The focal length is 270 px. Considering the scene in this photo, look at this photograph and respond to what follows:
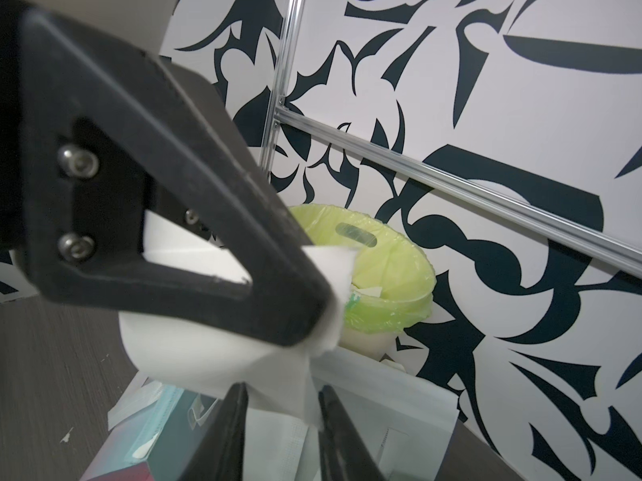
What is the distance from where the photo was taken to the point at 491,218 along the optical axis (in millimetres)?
543

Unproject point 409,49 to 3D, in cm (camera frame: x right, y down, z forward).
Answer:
(16.9, -35.3, 56.1)

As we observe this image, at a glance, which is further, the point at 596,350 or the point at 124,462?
the point at 596,350

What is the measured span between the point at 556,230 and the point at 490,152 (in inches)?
6.15

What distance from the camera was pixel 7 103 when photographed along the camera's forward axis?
0.176 feet

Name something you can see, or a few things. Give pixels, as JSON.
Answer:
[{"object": "takeout receipt", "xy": [202, 362]}]

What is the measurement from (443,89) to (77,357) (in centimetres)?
82.1

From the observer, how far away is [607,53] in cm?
41.8

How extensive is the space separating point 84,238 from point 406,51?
65.3 cm

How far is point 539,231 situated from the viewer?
0.482 metres

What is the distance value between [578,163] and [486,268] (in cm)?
20.3

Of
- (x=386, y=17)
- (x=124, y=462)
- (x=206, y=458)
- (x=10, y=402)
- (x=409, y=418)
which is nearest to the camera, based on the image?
(x=206, y=458)

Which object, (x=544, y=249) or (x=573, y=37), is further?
(x=544, y=249)

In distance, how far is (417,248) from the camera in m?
0.509

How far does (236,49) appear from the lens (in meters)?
0.641

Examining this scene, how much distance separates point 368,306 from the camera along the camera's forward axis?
33.5cm

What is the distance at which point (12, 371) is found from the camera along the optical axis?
1.276 ft

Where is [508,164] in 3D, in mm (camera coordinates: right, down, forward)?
(318, -122, 507)
